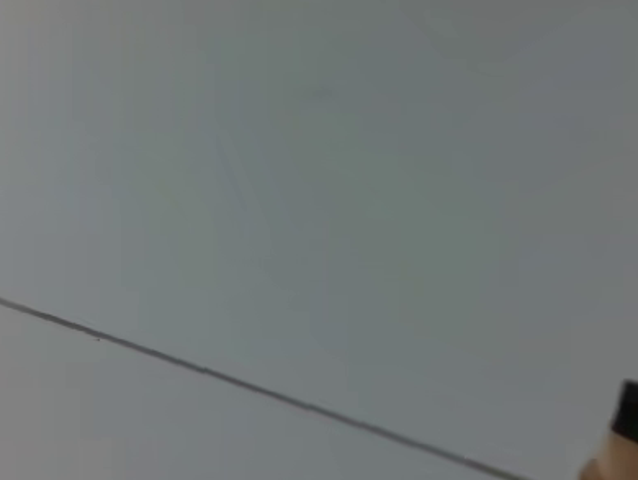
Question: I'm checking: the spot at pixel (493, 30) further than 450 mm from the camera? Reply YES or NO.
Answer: YES

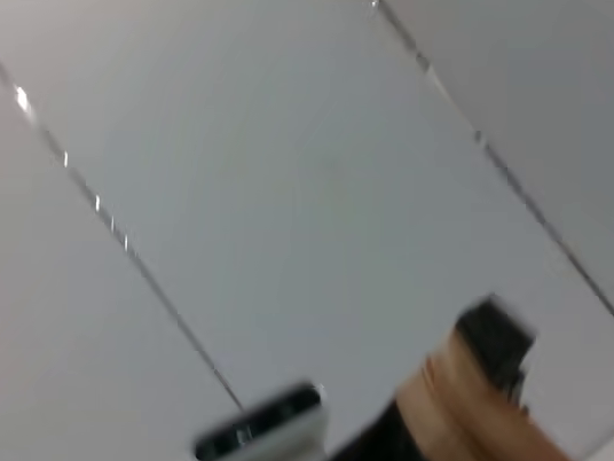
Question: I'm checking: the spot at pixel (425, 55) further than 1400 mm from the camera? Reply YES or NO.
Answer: NO

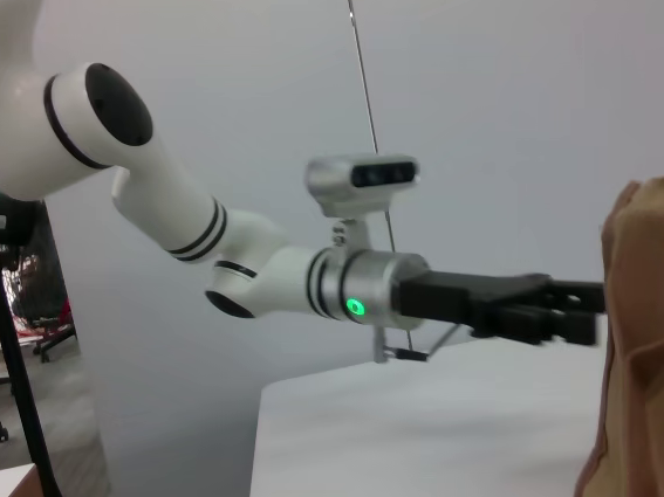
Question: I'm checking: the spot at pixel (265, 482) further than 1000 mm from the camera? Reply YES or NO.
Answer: NO

